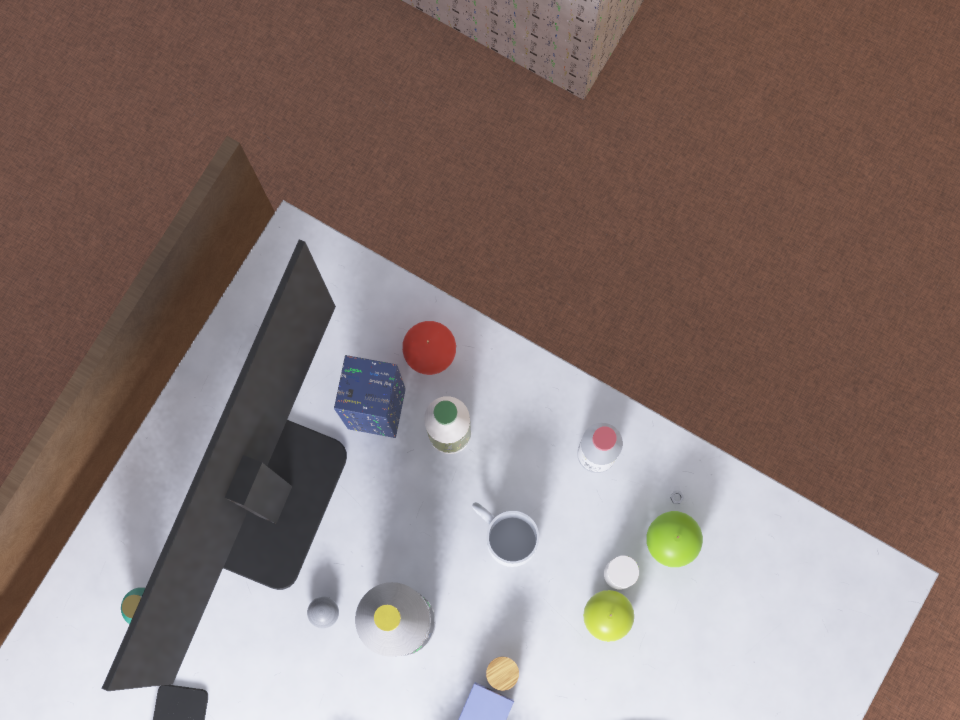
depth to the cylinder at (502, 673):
6.4 ft
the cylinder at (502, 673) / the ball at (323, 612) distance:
0.8 ft
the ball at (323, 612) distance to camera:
6.6 ft
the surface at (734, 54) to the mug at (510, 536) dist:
4.2 ft
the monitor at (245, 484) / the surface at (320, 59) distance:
4.5 ft
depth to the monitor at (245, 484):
5.9 ft
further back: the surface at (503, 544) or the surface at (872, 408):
the surface at (872, 408)
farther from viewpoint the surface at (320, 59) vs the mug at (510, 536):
the surface at (320, 59)
